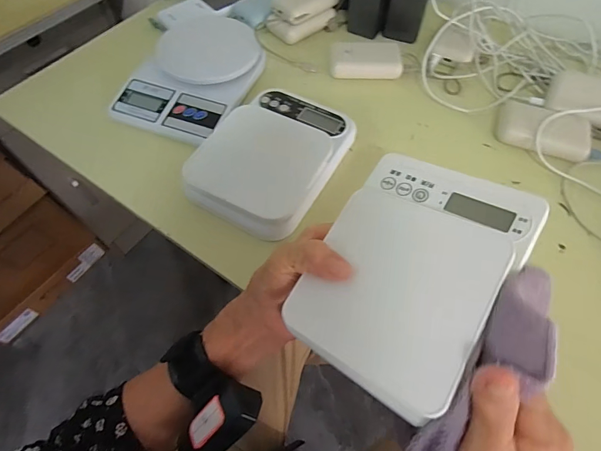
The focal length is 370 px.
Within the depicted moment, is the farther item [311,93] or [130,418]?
[311,93]

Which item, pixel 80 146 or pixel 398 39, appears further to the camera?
pixel 80 146

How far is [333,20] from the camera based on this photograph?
0.567 meters

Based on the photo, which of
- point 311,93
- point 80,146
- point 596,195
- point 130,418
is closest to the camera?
point 130,418

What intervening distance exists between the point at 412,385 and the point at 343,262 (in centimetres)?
8.9

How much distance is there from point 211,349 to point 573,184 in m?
0.430

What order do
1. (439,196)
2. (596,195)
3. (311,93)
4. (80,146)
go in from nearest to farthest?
(439,196) < (596,195) < (311,93) < (80,146)

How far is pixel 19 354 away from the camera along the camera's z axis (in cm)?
110.1

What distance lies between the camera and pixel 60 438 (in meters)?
0.313

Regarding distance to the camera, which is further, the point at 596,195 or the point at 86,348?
the point at 86,348

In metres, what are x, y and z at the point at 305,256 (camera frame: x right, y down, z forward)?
(0.005, 0.022, 0.271)

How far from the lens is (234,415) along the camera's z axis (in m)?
0.285

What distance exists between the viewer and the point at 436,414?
0.214 meters

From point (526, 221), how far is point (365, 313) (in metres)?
0.130

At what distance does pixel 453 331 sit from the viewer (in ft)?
0.748

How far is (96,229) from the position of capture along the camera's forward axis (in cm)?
112.6

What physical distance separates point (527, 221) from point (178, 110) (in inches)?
16.16

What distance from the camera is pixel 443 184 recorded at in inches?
11.48

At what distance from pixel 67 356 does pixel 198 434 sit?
1.028 m

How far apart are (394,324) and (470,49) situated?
45.6 cm

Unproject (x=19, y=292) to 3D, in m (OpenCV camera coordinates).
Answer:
(-0.840, 0.196, 1.133)

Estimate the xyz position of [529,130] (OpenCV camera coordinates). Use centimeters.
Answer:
(28.0, -11.6, 43.2)

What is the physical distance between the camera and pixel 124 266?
122.4 centimetres
